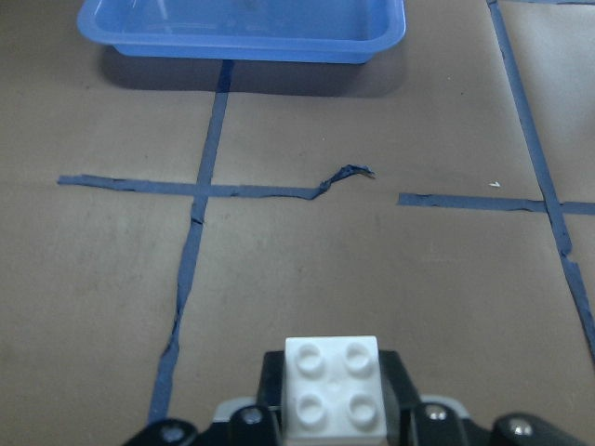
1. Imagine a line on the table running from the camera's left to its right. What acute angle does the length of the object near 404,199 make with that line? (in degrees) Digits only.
3
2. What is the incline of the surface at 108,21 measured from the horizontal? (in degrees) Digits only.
75
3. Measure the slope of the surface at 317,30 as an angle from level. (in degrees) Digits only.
1
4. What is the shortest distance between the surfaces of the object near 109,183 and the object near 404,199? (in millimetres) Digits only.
24
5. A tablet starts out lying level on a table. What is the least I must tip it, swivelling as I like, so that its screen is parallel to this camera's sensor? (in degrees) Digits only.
31
